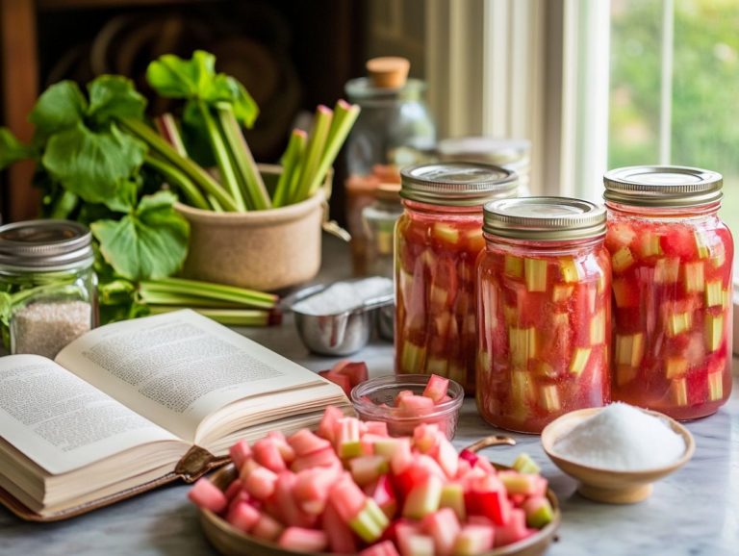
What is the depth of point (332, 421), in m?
1.139
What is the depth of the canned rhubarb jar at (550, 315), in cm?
120.7
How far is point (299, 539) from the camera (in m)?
1.035
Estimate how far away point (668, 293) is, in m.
1.233
